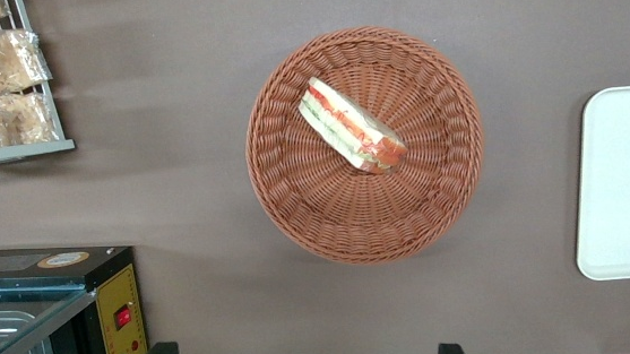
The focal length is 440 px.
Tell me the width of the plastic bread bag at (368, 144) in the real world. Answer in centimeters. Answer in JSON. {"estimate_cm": 5.2}
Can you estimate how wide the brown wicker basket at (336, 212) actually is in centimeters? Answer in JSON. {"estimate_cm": 28.9}
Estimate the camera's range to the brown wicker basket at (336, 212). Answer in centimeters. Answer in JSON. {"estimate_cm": 60.3}
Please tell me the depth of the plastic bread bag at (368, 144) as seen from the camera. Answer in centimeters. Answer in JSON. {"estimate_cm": 46.7}
